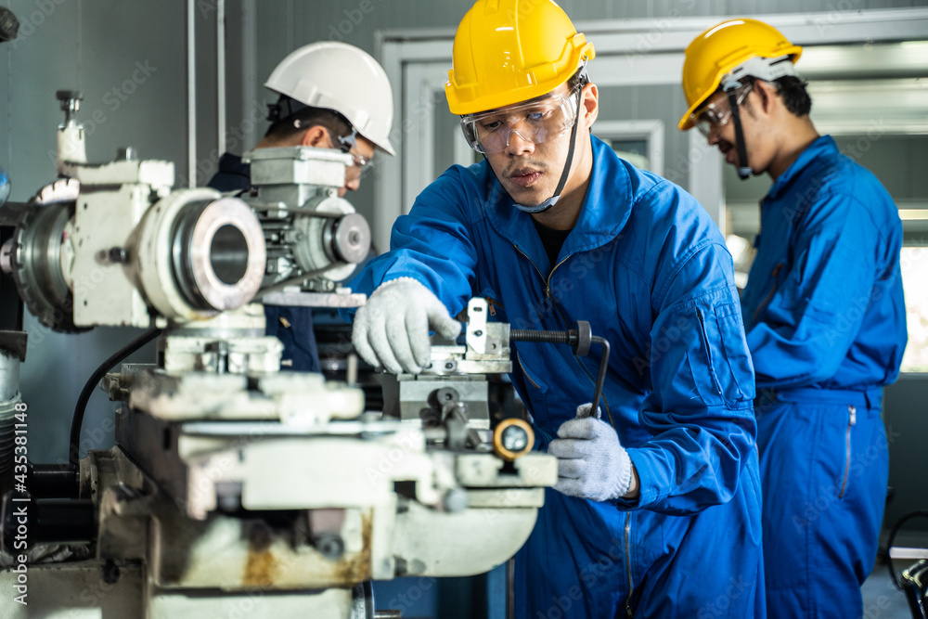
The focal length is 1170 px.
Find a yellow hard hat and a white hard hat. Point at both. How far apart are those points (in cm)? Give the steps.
Yellow hard hat: at (728, 57), depth ≈ 266.3 cm
White hard hat: at (340, 86), depth ≈ 262.7 cm
Gap in the image plane ≈ 88.4 cm
Depth gap = 266.3 − 262.7 = 3.6 cm
Total distance = √(gap in the image plane² + depth gap²) = √(88.4² + 3.6²) = 88.5 cm
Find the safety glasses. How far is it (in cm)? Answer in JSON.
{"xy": [520, 123], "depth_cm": 189.9}
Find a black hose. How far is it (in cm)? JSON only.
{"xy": [94, 384], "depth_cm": 171.6}
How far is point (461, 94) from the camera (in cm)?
195.3
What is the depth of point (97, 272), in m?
1.377
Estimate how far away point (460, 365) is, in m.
1.587
